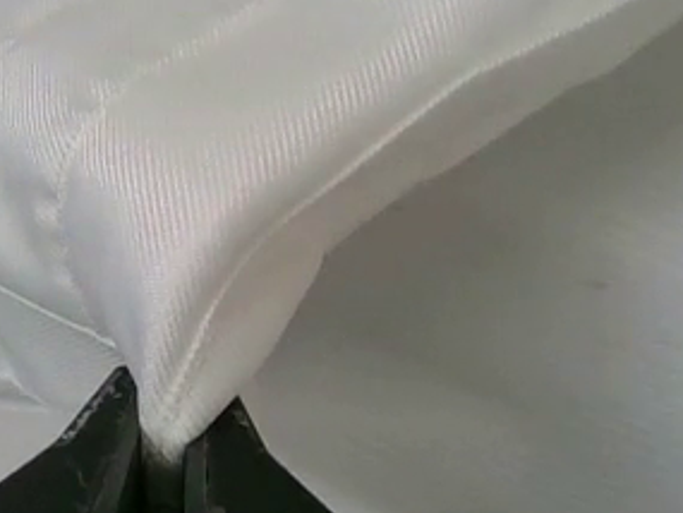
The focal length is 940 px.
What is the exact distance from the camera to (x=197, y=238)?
0.427 feet

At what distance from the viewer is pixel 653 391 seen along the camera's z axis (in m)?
0.281

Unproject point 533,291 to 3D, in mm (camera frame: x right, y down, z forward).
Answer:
(57, 11, 293)

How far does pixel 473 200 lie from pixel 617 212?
4.2 centimetres

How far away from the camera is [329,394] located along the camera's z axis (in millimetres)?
319

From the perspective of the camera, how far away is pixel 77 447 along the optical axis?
4.17 inches

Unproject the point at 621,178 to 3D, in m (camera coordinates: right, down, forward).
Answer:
(0.080, -0.022, 0.284)

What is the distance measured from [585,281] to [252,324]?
17.0cm

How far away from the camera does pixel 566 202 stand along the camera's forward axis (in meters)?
0.290

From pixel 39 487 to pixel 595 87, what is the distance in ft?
0.762

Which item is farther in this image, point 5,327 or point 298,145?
point 5,327

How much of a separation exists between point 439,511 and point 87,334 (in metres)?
0.160

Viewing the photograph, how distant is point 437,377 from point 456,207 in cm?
5.4

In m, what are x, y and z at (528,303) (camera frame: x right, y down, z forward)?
(0.056, 0.014, 0.294)

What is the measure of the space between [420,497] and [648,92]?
0.141 metres

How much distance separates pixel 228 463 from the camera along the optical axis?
0.103 m

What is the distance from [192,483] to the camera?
98 millimetres

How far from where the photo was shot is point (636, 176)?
0.929ft

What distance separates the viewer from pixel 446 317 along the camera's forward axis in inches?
11.96
